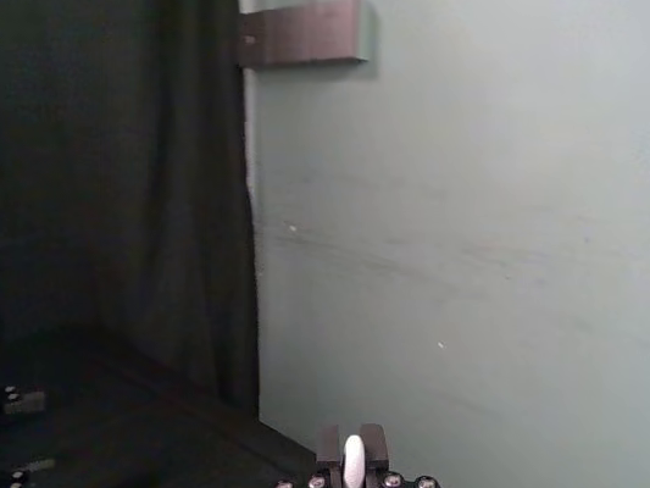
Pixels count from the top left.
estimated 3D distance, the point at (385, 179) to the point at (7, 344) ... 707 mm
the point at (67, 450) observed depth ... 565 mm
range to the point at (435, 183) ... 732 mm
